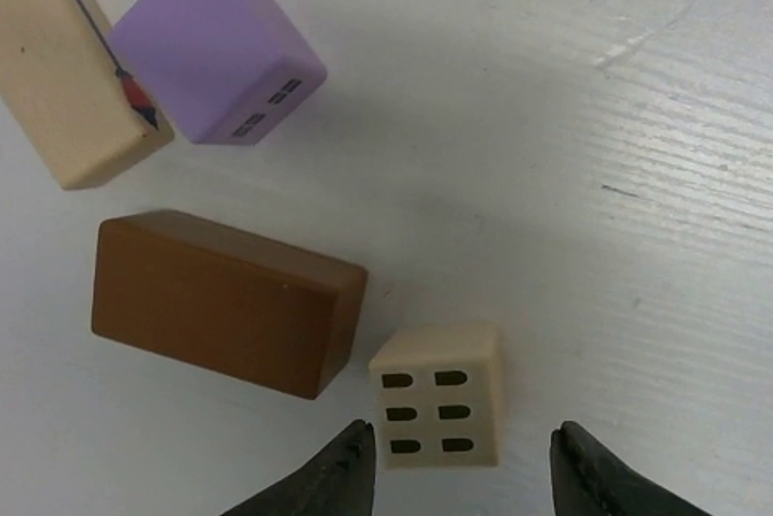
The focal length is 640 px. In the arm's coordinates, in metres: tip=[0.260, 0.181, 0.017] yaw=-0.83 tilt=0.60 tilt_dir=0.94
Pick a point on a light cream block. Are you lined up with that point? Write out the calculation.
Light cream block: at (13, 8)
Where the gripper would land if it went straight down: (461, 433)
Offset right in the image ≈ -0.109 m
Offset up in the image ≈ 0.098 m
Image right, in the arm's axes = (cos(yaw), sin(yaw)) = (cos(-0.83), sin(-0.83)) = (0.675, -0.738)
Image up, in the arm's axes = (-sin(yaw), cos(yaw)) = (0.738, 0.675)
Move = offset right × image right + offset up × image up = -0.109 × (0.675, -0.738) + 0.098 × (0.738, 0.675) = (-0.001, 0.147) m
New position = tip + move = (0.260, 0.181) + (-0.001, 0.147) = (0.259, 0.328) m
Distance to move = √((-0.001)² + 0.147²) = 0.147 m
Lined up (within 0.02 m)? 0.147 ≥ 0.02, so no
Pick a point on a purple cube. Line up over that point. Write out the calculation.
Purple cube: at (210, 44)
Where the gripper would land if it went straight down: (461, 433)
Offset right in the image ≈ -0.053 m
Offset up in the image ≈ 0.087 m
Image right, in the arm's axes = (cos(yaw), sin(yaw)) = (cos(-0.83), sin(-0.83)) = (0.675, -0.738)
Image up, in the arm's axes = (-sin(yaw), cos(yaw)) = (0.738, 0.675)
Move = offset right × image right + offset up × image up = -0.053 × (0.675, -0.738) + 0.087 × (0.738, 0.675) = (0.028, 0.098) m
New position = tip + move = (0.260, 0.181) + (0.028, 0.098) = (0.288, 0.279) m
Distance to move = √(0.028² + 0.098²) = 0.102 m
Lined up before moving (within 0.02 m)? 0.102 ≥ 0.02, so no
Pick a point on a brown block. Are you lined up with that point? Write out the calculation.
Brown block: at (206, 294)
Where the gripper would land if it went straight down: (461, 433)
Offset right in the image ≈ -0.060 m
Offset up in the image ≈ 0.032 m
Image right, in the arm's axes = (cos(yaw), sin(yaw)) = (cos(-0.83), sin(-0.83)) = (0.675, -0.738)
Image up, in the arm's axes = (-sin(yaw), cos(yaw)) = (0.738, 0.675)
Move = offset right × image right + offset up × image up = -0.060 × (0.675, -0.738) + 0.032 × (0.738, 0.675) = (-0.017, 0.066) m
New position = tip + move = (0.260, 0.181) + (-0.017, 0.066) = (0.243, 0.247) m
Distance to move = √((-0.017)² + 0.066²) = 0.068 m
Lined up (within 0.02 m)? 0.068 ≥ 0.02, so no
